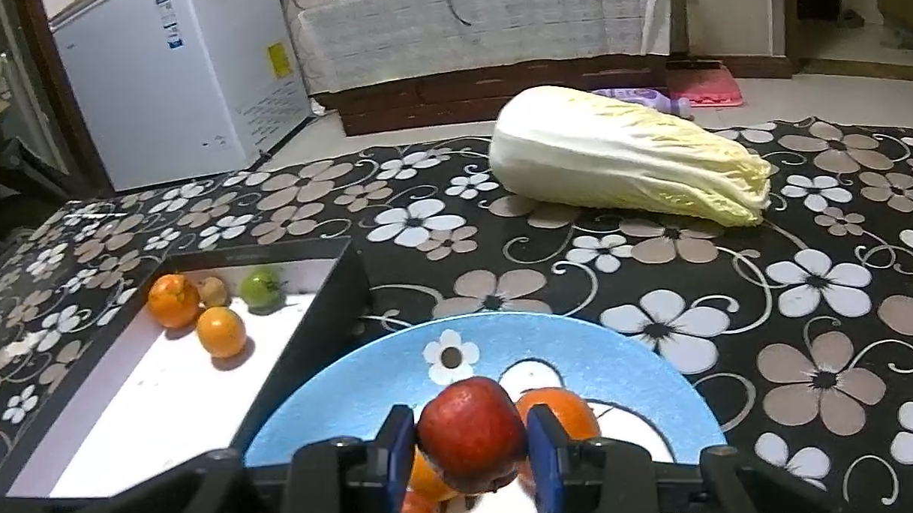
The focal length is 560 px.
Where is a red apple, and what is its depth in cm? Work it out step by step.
Position in the image: (468, 431)
Endpoints: (432, 465), (516, 408)
Apparent span = sqrt((516 - 432)**2 + (465 - 408)**2) = 102 px
Real span ~ 2.5 cm
Distance = focal length * real span / apparent span = 560 * 2.5 / 102 = 13.7 cm
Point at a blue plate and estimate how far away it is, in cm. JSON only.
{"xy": [639, 397], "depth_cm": 23.2}
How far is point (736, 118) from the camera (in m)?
1.561
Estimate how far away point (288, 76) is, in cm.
210.0
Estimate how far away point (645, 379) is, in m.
0.231
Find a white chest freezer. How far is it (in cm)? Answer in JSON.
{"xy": [177, 55], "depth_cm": 163.7}
